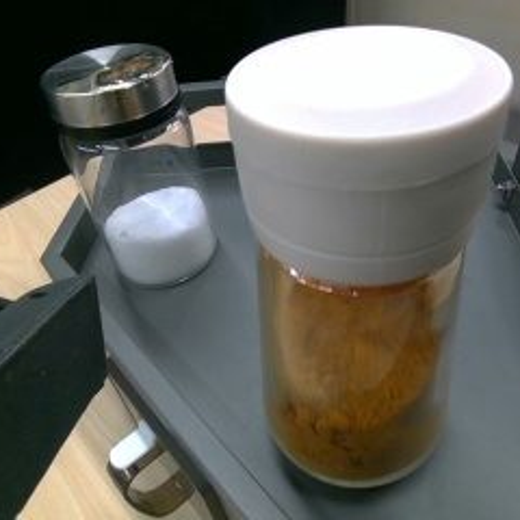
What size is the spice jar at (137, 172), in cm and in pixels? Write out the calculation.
Actual size ≈ 11.6 cm
Edge pixels: (99, 49), (172, 283)
Size in the image = √((172 − 99)² + (283 − 49)²) = 245 px
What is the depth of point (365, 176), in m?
0.083
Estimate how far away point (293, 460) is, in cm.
16.6
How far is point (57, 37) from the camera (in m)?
0.903
